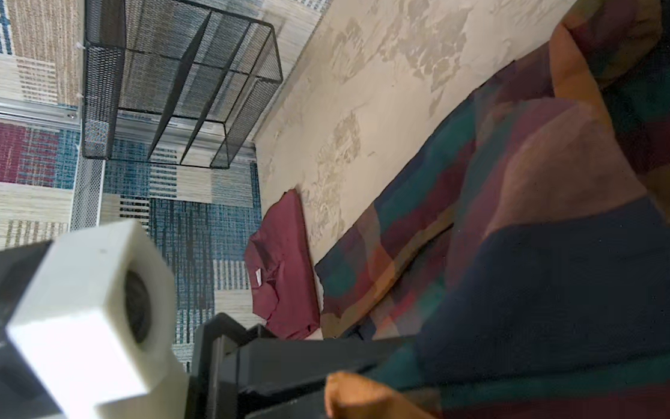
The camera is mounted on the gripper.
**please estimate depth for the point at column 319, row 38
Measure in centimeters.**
About 77.8 cm.

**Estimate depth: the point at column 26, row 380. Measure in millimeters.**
About 87 mm.

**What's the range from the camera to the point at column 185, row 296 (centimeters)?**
About 90.0 cm.

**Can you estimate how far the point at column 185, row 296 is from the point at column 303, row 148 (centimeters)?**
About 41.3 cm.

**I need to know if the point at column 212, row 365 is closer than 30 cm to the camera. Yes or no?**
Yes.

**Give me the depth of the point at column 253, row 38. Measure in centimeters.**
About 77.2 cm.

